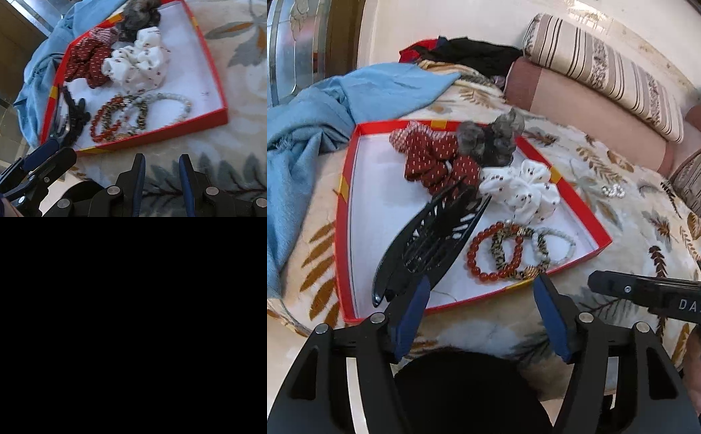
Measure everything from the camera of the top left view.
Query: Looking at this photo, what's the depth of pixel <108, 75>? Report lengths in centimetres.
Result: 21.1 cm
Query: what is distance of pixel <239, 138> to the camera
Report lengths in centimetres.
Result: 12.0 cm
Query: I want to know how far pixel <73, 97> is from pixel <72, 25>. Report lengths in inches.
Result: 11.6 in
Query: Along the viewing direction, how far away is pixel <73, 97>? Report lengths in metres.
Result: 0.282 m
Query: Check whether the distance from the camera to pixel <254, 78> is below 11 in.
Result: yes
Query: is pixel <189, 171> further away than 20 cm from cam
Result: no
